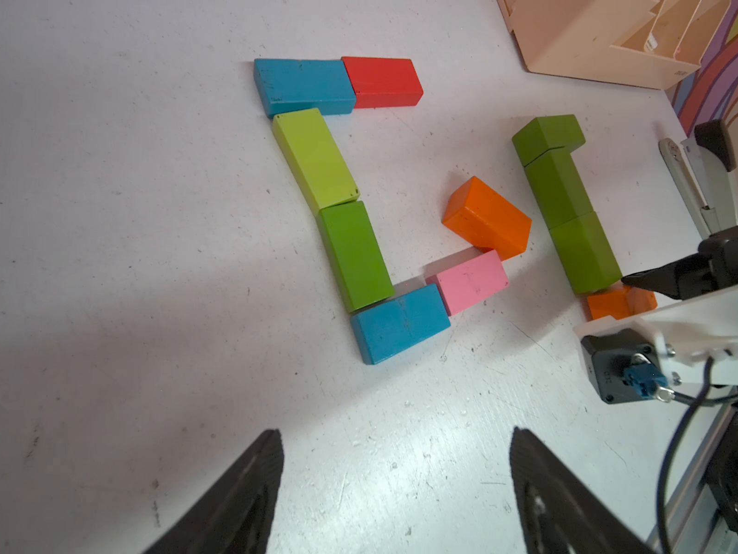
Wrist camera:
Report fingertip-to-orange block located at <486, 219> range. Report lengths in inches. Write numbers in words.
seven inches

